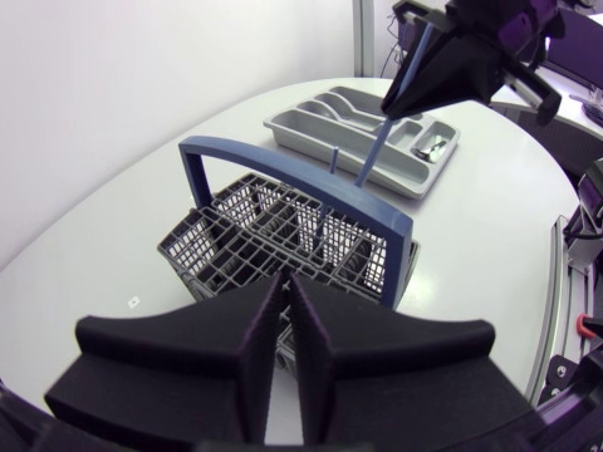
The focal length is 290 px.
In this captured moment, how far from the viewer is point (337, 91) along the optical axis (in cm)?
70.2

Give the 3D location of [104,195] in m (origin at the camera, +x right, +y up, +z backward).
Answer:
(-0.448, 0.063, -0.537)

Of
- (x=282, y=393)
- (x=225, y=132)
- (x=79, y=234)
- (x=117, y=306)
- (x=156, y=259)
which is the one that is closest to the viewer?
(x=282, y=393)

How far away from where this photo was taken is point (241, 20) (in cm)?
67.6

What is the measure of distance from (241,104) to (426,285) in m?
0.716

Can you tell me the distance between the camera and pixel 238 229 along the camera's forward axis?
0.909 feet

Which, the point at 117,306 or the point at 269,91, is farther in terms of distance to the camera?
the point at 269,91

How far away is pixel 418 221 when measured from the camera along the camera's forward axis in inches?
16.65

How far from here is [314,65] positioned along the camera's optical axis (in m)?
1.037

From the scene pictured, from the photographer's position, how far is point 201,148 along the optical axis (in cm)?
21.5

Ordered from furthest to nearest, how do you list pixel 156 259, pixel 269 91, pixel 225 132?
pixel 269 91 > pixel 225 132 > pixel 156 259

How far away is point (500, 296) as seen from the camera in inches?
12.42

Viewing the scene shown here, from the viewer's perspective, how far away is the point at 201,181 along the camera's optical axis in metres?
0.272

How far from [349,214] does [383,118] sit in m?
0.547

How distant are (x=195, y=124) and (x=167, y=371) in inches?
32.21

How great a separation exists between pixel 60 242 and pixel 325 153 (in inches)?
22.86

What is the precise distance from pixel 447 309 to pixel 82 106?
0.773 m

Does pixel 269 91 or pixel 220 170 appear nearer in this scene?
pixel 220 170

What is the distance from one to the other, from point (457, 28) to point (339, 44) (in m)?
1.177

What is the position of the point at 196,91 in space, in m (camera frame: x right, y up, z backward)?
(-0.289, 0.372, -0.687)

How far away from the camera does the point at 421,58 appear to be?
0.512 feet

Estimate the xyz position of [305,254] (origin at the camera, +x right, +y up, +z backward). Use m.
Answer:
(0.004, -0.025, -0.252)

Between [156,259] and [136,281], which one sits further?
[156,259]
